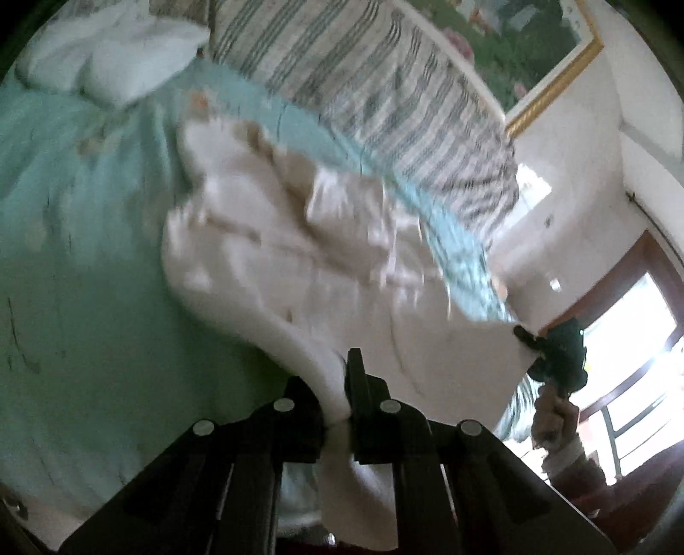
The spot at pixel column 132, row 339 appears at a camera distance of 136 millimeters.
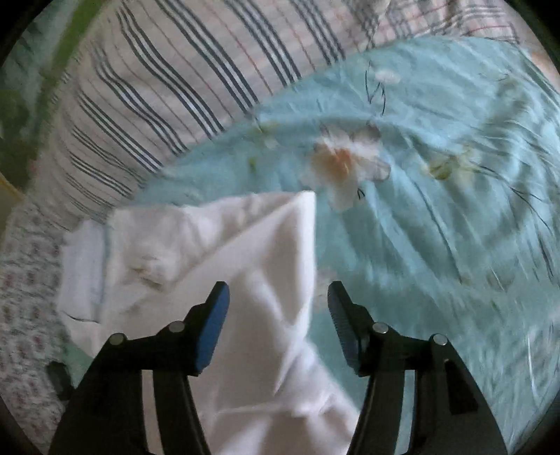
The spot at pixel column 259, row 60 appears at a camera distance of 258 millimeters.
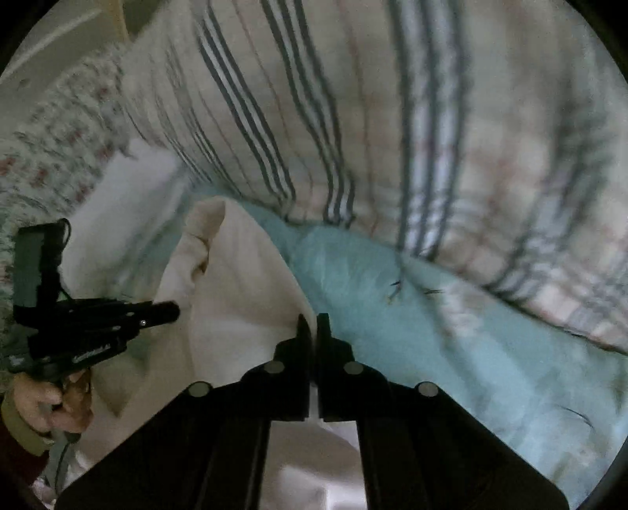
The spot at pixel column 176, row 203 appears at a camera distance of 348 millimeters.
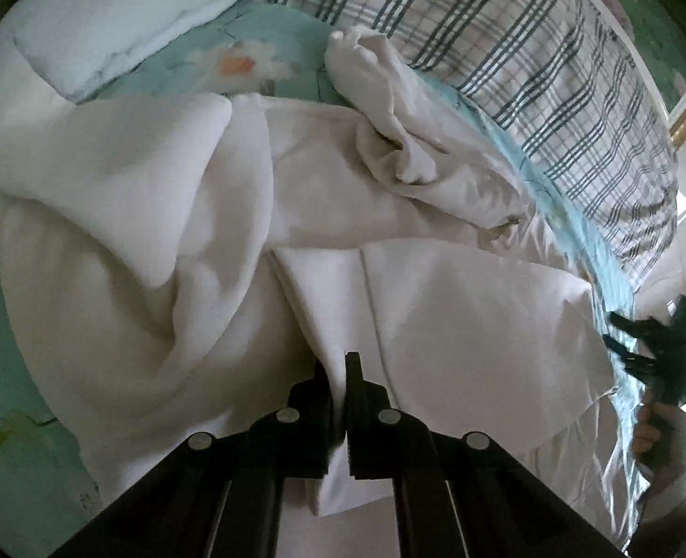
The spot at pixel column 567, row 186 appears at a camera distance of 419 millimeters.
